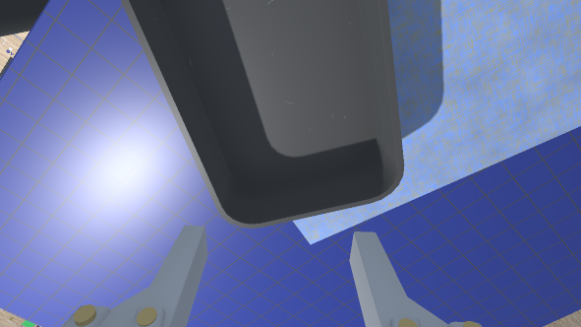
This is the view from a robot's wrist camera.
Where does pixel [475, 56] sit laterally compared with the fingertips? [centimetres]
right by 17.4 centimetres
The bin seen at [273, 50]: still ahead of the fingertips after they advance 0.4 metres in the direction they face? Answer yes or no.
no
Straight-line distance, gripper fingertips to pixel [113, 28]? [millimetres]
about 244 millimetres
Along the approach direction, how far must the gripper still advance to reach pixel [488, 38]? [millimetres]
about 202 millimetres
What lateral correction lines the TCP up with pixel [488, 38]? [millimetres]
right by 181 millimetres
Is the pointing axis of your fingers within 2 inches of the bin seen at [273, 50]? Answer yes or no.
yes
